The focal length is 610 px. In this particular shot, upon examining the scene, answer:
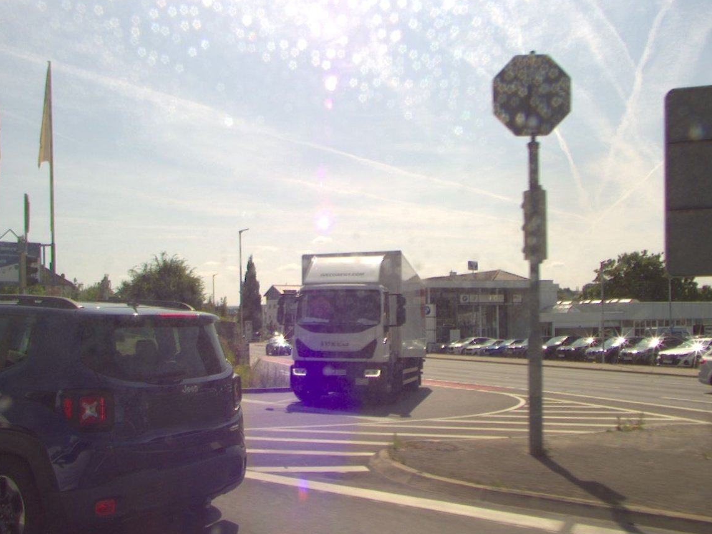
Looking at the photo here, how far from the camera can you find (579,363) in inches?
1409

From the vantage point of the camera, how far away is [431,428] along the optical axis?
10.3 m

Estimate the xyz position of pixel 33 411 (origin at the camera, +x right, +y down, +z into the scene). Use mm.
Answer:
(-1857, 796, 3323)

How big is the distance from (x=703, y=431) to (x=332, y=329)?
7108mm

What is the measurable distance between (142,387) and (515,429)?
8.71 metres

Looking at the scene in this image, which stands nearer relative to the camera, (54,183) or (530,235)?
(530,235)

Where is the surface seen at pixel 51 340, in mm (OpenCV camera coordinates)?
(-1853, 428, 3556)

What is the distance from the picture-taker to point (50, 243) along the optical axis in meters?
24.3

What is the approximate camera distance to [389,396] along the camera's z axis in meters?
14.1

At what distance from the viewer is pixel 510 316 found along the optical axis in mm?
69871

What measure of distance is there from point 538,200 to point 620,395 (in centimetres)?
1376

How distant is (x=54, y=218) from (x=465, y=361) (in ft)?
91.3

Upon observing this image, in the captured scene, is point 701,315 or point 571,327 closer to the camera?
point 571,327

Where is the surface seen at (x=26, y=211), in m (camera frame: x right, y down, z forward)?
(-8.48, -1.39, 15.19)

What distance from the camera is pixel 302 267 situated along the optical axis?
1545 cm

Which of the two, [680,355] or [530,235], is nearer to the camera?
[530,235]

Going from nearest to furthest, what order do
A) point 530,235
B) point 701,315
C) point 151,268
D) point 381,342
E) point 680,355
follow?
point 530,235 < point 381,342 < point 680,355 < point 151,268 < point 701,315

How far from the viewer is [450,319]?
79.1m

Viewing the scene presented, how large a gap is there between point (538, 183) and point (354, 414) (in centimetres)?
635

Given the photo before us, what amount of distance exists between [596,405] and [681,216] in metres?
7.16

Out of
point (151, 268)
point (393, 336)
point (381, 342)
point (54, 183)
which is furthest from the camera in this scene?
point (151, 268)

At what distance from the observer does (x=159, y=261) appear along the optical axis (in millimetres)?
39175

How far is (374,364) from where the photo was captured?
519 inches
